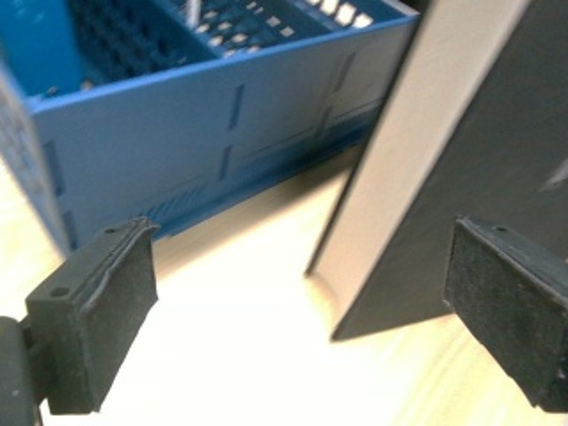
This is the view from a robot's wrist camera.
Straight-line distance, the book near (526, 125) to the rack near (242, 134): 12.0 centimeters.
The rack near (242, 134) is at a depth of 19.4 centimeters.
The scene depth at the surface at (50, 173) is 12.7 centimeters.
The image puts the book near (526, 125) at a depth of 13.9 centimeters.
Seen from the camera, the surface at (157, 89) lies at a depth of 13.6 centimeters.
